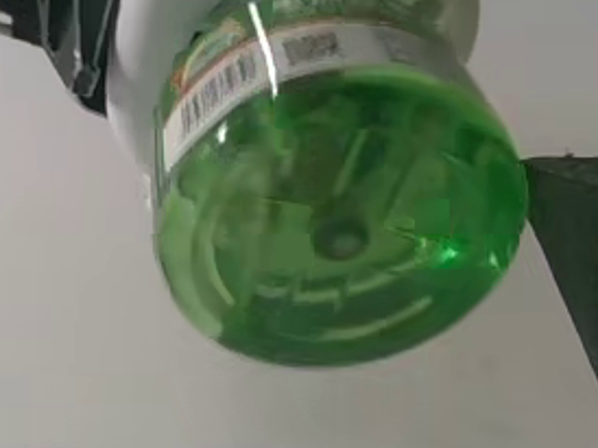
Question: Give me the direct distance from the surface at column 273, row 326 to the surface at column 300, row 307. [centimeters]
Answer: 0.4 cm

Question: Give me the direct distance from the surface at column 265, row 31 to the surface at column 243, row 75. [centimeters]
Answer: 0.8 cm

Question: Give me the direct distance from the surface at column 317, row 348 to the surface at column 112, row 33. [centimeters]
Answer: 5.9 cm

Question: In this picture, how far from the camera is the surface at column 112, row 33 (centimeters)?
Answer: 13.4 cm

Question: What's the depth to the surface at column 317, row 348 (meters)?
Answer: 0.119 m

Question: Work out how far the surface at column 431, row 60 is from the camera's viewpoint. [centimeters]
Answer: 10.5 cm

